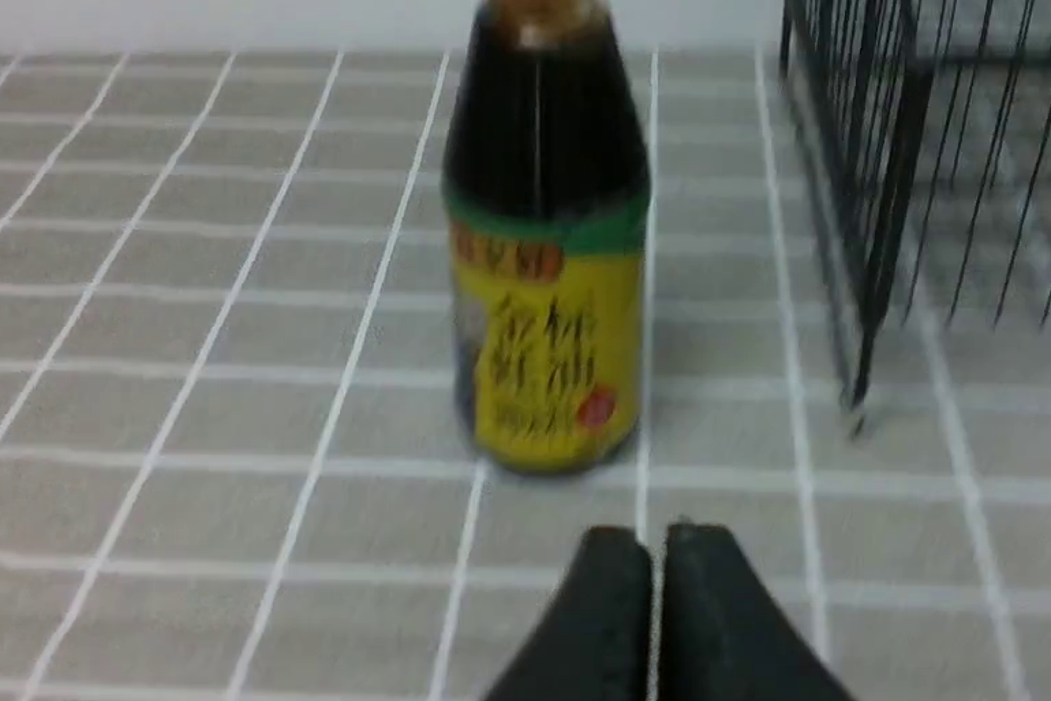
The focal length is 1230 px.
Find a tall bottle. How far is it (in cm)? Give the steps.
Pixel: (548, 186)
Endpoints: (449, 138), (642, 138)
Span in pixels = 642 − 449 = 193 px
True span ≈ 4.7 cm
Depth = focal length × true span / span in pixels = 1230 × 4.7 / 193 = 30.0 cm
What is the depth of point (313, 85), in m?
0.55
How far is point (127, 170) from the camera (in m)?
0.49
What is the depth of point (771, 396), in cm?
39.4
